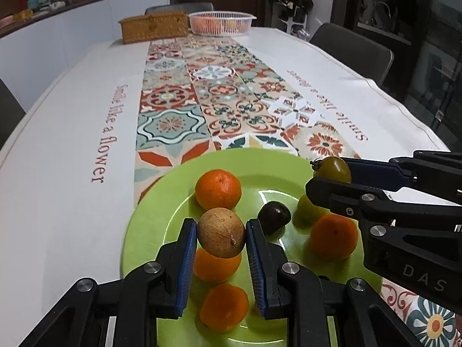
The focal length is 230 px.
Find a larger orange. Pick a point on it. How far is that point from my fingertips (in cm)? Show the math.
Where the fingertips would meet: pixel (220, 226), depth ≈ 13.1 cm
Larger orange: pixel (218, 189), depth ≈ 18.7 cm
Forward = object depth - fingertip depth = 18.7 - 13.1 = 5.6 cm
Right of the fingertips ≈ -0.2 cm
Down from the fingertips ≈ -1.7 cm
Total distance = √(forward² + right² + down²) = √(5.6² + (-0.2)² + (-1.7)²) = 5.9 cm
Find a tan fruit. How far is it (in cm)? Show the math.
Location: (220, 229)
Edge pixels: (197, 233), (244, 233)
Apparent size = 244 - 197 = 47 px
Physical size ≈ 2.3 cm
Depth = focal length · physical size / apparent size = 230 · 2.3 / 47 = 11.3 cm
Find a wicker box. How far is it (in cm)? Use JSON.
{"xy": [158, 25], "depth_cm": 69.7}
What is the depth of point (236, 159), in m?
0.24
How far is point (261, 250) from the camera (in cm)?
8.8
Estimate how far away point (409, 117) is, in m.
0.38
